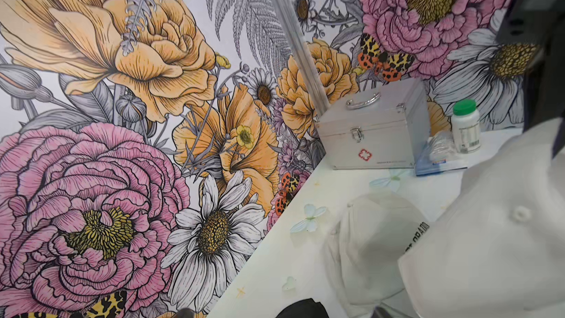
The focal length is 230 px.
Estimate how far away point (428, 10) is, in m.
0.54
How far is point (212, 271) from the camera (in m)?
0.59
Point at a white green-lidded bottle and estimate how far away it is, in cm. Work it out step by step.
Pixel: (465, 121)
Opposite edges: (464, 99), (466, 152)
Apparent size = √((466 − 464)² + (152 − 99)²) = 53 px
Real size ≈ 11.1 cm
Distance from the camera = focal length × real size / apparent size = 230 × 11.1 / 53 = 48.2 cm
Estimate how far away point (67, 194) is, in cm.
39.3
